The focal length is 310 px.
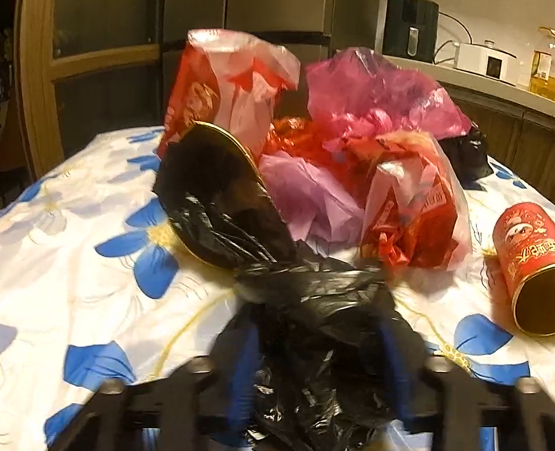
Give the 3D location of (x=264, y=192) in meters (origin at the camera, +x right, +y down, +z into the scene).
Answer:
(-0.007, -0.017, 0.163)

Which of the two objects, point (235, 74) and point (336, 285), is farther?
point (235, 74)

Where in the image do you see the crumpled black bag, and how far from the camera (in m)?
[316,355], 0.089 m

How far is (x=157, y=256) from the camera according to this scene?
18.5 cm

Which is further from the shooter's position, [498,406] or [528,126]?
[528,126]

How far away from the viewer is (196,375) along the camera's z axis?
7.2 cm

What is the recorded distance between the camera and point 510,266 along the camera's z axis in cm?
15.1

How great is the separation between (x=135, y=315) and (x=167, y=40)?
127.0 centimetres

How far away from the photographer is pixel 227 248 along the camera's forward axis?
15.4 centimetres

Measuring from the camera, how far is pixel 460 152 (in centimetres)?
28.2

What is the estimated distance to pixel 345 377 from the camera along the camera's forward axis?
0.287 feet

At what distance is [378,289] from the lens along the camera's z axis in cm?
9.7

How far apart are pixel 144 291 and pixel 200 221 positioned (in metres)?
0.051

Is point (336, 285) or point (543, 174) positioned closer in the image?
point (336, 285)

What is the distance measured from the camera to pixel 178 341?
129mm

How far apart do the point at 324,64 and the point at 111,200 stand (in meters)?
0.223

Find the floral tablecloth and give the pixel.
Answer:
(47, 285)

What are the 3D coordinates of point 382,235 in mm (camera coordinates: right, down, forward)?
(59, 6, 166)

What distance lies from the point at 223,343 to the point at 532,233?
0.191 meters
